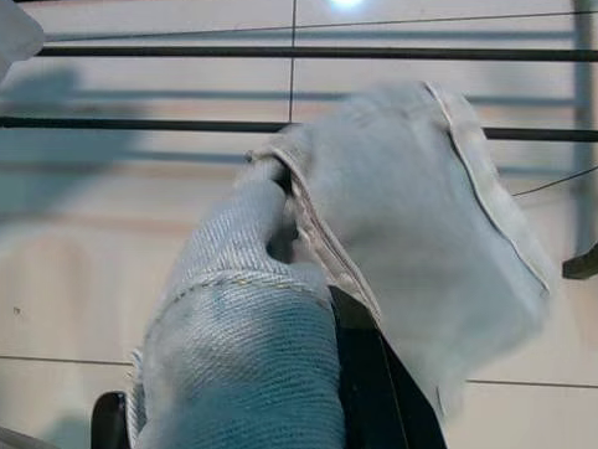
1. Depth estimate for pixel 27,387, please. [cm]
Depth: 72.5 centimeters.
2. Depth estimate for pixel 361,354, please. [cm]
Depth: 7.4 centimeters.
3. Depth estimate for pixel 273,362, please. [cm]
Depth: 6.9 centimeters.
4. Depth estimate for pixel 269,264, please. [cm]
Depth: 8.1 centimeters.
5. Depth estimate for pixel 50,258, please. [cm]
Depth: 77.0 centimeters.
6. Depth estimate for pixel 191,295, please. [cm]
Depth: 7.9 centimeters.
